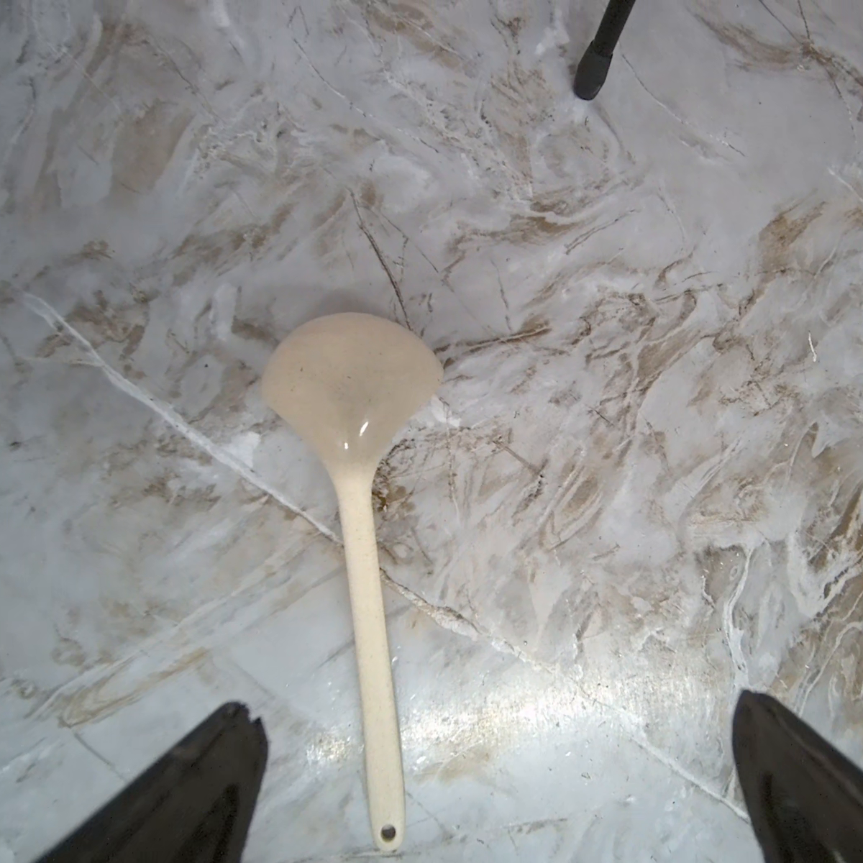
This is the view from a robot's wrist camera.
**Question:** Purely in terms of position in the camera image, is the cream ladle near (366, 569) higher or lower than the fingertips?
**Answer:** Higher

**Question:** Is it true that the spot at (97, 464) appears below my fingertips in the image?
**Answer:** No

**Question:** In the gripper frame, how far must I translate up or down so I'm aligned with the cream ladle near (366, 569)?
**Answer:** Down: 6.8 cm

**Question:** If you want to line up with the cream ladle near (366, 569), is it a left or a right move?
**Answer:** Left

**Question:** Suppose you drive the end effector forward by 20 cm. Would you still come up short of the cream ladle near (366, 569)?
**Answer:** No

